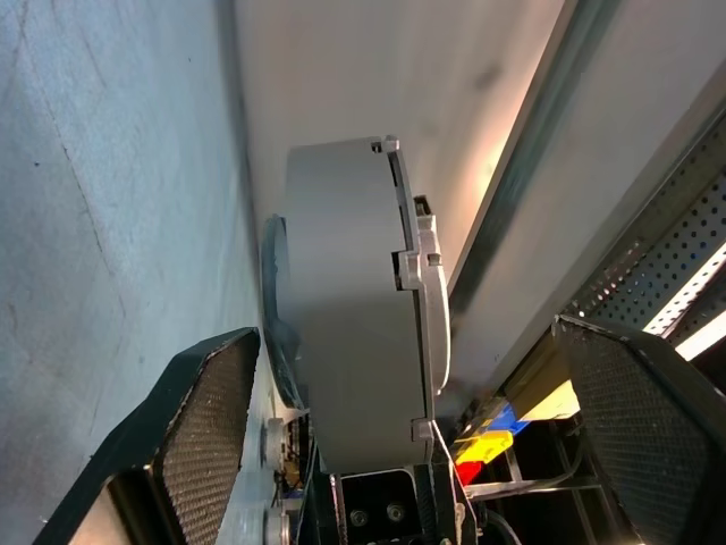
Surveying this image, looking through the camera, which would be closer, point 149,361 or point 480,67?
point 149,361

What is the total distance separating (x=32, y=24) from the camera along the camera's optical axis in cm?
13.4

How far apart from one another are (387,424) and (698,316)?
2.791 feet

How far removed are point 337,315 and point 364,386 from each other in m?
0.02

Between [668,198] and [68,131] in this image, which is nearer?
[68,131]

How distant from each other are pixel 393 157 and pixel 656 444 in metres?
0.09

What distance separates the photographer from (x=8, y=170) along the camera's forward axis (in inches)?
4.83

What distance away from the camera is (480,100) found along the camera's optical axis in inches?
25.61

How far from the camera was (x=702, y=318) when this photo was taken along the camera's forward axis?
0.74 meters

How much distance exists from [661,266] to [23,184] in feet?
2.81

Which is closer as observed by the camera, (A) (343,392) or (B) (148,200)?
(A) (343,392)

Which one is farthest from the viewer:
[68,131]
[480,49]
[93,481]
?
[480,49]

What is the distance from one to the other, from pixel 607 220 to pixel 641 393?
2.637 feet

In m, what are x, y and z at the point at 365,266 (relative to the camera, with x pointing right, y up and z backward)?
(0.000, 0.003, -0.096)

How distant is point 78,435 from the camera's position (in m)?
0.16

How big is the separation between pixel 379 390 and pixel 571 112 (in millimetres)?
760

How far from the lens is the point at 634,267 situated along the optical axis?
2.609ft

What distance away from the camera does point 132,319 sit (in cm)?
21.9

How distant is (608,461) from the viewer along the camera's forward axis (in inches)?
3.45

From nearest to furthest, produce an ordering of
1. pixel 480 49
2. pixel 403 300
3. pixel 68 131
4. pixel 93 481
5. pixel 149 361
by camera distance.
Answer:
pixel 93 481
pixel 403 300
pixel 68 131
pixel 149 361
pixel 480 49

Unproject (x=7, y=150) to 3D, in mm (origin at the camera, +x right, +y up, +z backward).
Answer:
(-100, 36, -122)

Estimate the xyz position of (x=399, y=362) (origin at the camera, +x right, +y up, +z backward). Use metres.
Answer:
(0.008, -0.019, -0.099)

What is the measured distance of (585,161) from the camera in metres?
0.75
